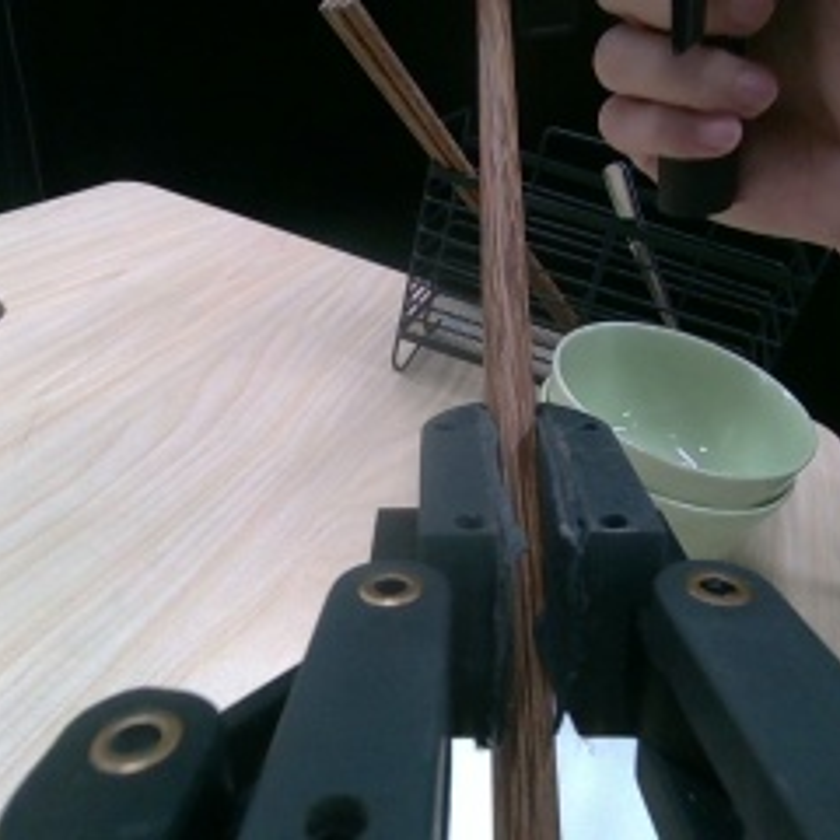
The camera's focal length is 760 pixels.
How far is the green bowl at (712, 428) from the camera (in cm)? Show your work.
Physical size ≈ 12.1 cm
Opposite edges: (578, 330), (785, 491)
Size in the image = √((785 − 578)² + (491 − 330)²) = 262 px
Depth = focal length × physical size ÷ size in the image = 760 × 12.1 ÷ 262 = 35.1 cm
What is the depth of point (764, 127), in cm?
24.1
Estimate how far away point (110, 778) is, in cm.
5.3
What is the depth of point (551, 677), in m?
0.085
